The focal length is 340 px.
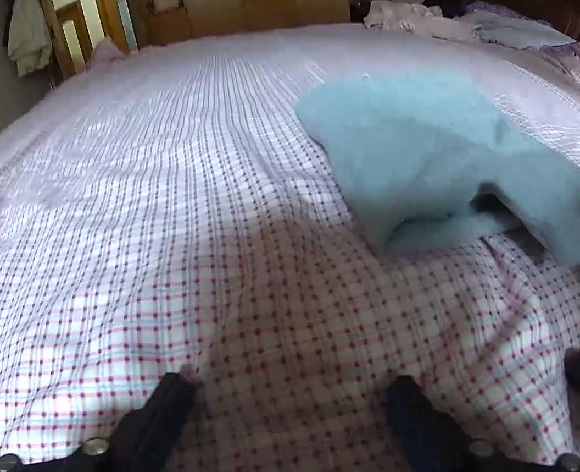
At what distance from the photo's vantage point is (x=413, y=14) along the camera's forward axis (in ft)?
4.136

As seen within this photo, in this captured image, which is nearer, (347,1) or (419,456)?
(419,456)

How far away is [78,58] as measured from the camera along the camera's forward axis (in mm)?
2011

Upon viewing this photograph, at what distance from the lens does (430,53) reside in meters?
0.755

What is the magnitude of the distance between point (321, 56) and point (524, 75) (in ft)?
1.672

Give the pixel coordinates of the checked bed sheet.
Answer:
(136, 256)

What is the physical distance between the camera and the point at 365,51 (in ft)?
2.391

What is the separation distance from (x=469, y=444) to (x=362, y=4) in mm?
2907

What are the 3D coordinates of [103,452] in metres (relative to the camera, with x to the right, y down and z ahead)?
(-0.045, 0.049, 0.059)

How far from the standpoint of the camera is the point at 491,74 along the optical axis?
23.52 inches

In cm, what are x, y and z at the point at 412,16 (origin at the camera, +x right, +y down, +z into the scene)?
(55.1, -103.3, 125.0)

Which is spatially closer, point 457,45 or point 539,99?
point 539,99

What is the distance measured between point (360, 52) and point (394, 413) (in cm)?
82.3

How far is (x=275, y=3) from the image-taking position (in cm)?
215.6

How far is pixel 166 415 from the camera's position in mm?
83

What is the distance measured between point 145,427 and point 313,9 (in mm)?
2831

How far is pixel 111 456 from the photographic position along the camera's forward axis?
59mm
